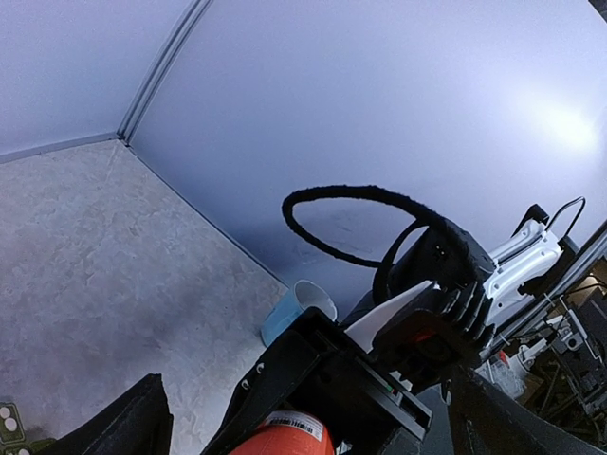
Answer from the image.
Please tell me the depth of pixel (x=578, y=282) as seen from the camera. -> Estimated at 589 mm.
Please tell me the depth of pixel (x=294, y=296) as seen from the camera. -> Estimated at 478 mm.
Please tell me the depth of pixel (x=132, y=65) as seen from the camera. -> Estimated at 587 mm.
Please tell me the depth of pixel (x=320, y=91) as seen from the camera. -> Estimated at 623 mm.
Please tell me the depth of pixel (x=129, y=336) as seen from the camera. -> Estimated at 368 mm.
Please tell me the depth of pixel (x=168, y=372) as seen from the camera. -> Estimated at 368 mm.
